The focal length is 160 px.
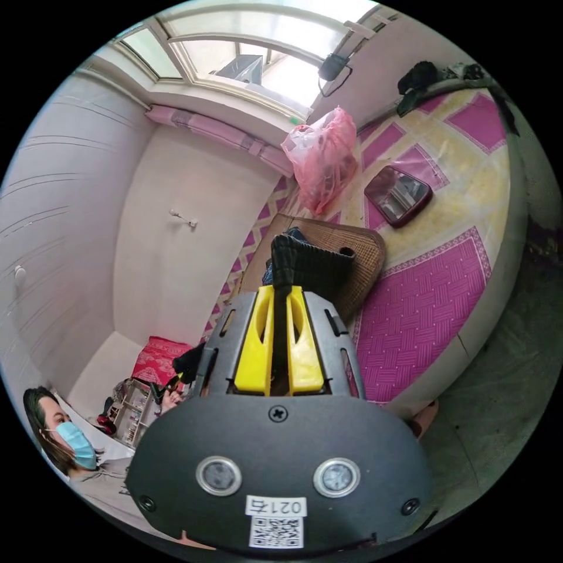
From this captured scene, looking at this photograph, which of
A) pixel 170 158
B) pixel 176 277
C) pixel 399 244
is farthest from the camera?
pixel 176 277

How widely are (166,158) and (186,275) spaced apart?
1.786 meters

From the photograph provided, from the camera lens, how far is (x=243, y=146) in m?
1.371

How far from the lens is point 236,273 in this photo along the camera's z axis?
246.0 centimetres

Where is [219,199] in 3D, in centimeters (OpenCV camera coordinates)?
(-85.2, -114.4, 193.4)

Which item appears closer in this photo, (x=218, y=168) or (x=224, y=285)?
(x=218, y=168)

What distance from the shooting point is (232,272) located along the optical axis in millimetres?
2444

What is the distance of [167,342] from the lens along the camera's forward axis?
9.732 ft

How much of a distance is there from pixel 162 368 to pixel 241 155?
3819mm

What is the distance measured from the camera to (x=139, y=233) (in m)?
1.930

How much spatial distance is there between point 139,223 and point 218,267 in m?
1.489

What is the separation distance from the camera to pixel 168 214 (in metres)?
1.899

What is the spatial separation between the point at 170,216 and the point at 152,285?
1296 mm

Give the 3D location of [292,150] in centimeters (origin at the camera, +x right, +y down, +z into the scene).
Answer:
(3.2, -52.1, 51.4)

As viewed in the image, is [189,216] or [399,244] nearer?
[399,244]

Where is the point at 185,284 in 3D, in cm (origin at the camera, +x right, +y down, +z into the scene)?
(-163.6, -2.7, 246.5)

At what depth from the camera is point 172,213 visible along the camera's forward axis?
178.7cm

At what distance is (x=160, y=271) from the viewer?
229.5cm

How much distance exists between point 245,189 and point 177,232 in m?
1.159

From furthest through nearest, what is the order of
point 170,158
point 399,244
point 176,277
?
point 176,277
point 170,158
point 399,244

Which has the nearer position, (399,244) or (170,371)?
(399,244)

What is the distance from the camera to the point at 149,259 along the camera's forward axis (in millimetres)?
2166

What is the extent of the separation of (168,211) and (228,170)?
3.372ft
